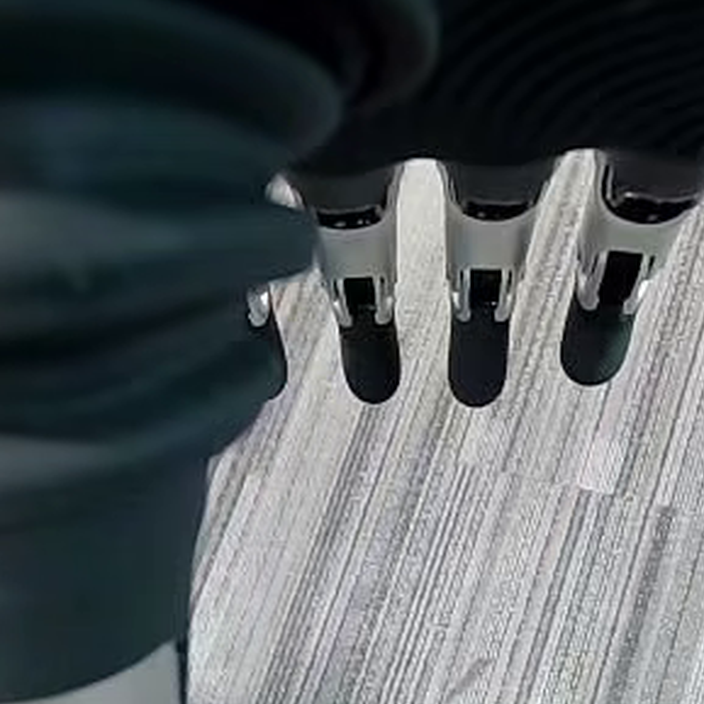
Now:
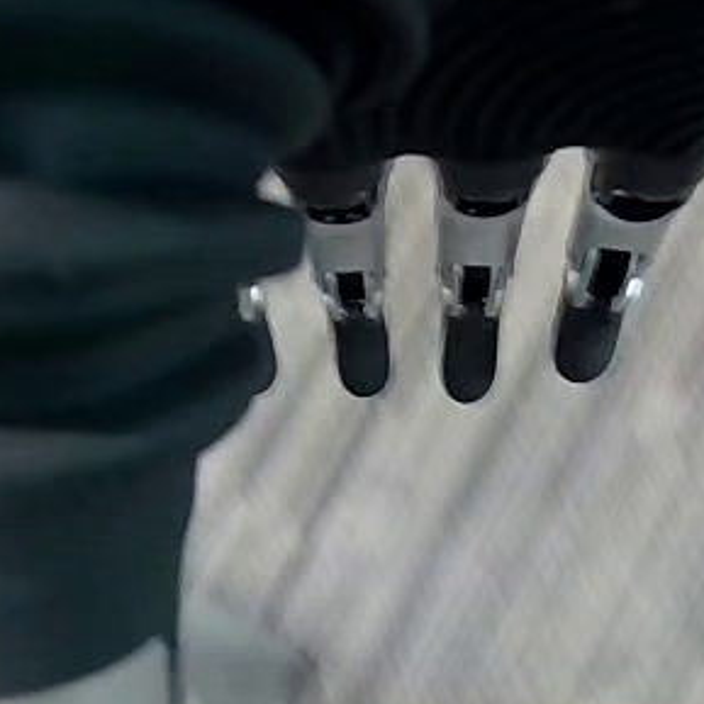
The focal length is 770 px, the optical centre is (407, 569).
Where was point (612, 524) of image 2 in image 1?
[450, 545]
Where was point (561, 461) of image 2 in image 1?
[400, 496]
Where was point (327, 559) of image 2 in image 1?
[205, 616]
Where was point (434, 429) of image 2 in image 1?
[288, 485]
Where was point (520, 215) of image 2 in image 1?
on the gripper
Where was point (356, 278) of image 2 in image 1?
on the gripper
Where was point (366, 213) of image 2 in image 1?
on the gripper
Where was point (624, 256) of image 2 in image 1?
on the gripper
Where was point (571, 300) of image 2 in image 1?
on the gripper
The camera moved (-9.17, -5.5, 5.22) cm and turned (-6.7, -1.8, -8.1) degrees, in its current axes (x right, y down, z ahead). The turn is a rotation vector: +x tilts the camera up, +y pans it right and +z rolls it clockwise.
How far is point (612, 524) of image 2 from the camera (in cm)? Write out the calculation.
In image 1: (450, 545)
Lens distortion: small
Without the rotation = (450, 545) rotated by (6.7, 1.8, 8.1) degrees = (484, 462)
Shift in x = 484 - 612 = -128 px
Pixels from centre = 484 - 407 = 77 px
Depth = (focal length · move right - pixels from centre · move ahead) / shift = (770 · (-9.17) - 77 · 5.22) / (-128) = (-7060.9 - 401.94) / (-128) = -7462.84 / (-128) = 58.3 cm
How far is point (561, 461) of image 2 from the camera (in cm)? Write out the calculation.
In image 1: (400, 496)
Lens distortion: small
Without the rotation = (400, 496) rotated by (6.7, 1.8, 8.1) degrees = (441, 405)
Shift in x = 441 - 561 = -120 px
Pixels from centre = 441 - 407 = 34 px
Depth = (focal length · move right - pixels from centre · move ahead) / shift = (770 · (-9.17) - 34 · 5.22) / (-120) = (-7060.9 - 177.48) / (-120) = -7238.38 / (-120) = 60.3 cm
